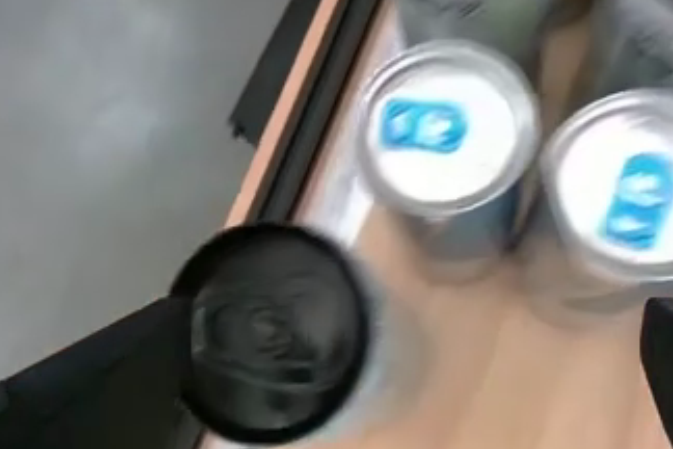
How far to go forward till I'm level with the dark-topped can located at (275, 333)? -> 4.6 cm
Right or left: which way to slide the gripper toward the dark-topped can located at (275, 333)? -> Left
